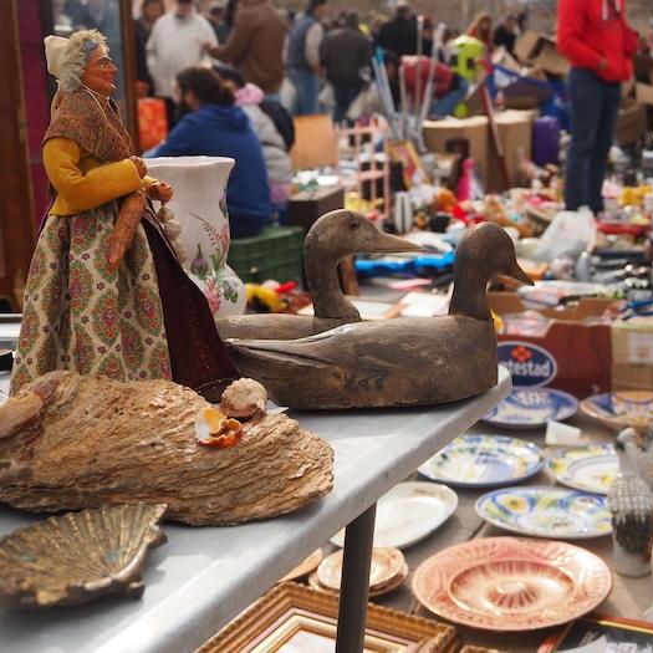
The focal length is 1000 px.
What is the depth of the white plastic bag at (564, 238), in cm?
526.6
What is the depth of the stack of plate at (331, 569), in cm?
230.9
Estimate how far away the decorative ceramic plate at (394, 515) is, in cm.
265.9
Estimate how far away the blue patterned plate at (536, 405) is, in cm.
343.0
